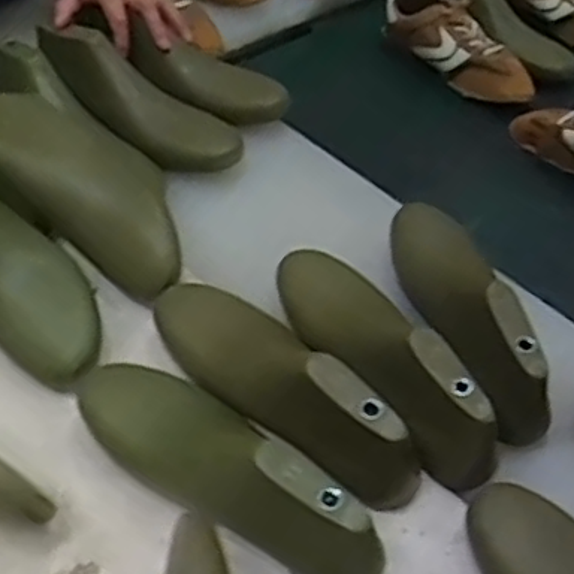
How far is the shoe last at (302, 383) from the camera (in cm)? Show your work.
Edges: (160, 294), (420, 480)
Actual size ≈ 25.3 cm
Size in pixels = √((420 - 160)² + (480 - 294)²) = 320 px
Focal length ≈ 850 px
Depth = focal length · actual size / size in pixels = 850 · 25.3 / 320 = 67.2 cm
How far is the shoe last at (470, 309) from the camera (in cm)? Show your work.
Edges: (402, 206), (548, 428)
Actual size ≈ 23.2 cm
Size in pixels = √((548 - 402)² + (428 - 206)²) = 266 px
Depth = focal length · actual size / size in pixels = 850 · 23.2 / 266 = 74.1 cm
